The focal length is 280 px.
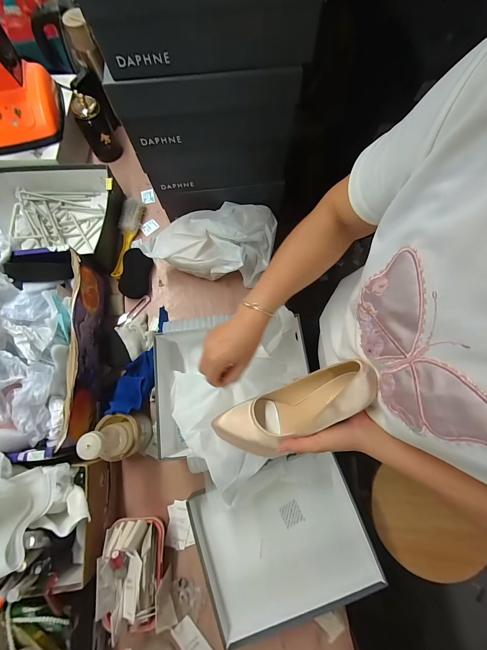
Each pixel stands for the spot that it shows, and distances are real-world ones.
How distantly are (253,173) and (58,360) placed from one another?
546 mm

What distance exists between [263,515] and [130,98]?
0.774 m

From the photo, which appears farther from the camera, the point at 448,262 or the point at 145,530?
the point at 145,530

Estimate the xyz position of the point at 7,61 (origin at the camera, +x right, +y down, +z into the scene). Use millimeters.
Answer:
(-515, -574, 603)

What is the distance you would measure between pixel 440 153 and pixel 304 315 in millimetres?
482

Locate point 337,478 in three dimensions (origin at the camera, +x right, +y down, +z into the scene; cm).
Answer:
(19.2, 31.3, 56.6)

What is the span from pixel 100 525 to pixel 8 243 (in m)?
0.573

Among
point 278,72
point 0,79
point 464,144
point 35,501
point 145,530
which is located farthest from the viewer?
point 0,79

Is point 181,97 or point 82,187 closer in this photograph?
point 181,97

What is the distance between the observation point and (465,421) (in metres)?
0.225

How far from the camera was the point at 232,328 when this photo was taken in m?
0.392

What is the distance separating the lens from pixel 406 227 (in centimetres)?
25.1

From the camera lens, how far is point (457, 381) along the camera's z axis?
0.749ft

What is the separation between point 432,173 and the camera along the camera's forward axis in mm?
222

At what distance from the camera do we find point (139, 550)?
1.599 feet

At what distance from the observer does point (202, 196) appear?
0.649 m

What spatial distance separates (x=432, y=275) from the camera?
227mm

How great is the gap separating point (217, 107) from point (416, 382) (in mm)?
487

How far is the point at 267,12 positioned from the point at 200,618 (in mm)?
966

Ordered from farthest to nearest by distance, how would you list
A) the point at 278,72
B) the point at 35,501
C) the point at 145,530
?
1. the point at 145,530
2. the point at 35,501
3. the point at 278,72

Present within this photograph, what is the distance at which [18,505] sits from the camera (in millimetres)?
473

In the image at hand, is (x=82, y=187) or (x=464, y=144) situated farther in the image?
(x=82, y=187)

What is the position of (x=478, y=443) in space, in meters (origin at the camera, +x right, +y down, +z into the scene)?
(0.188, 0.095, 0.222)
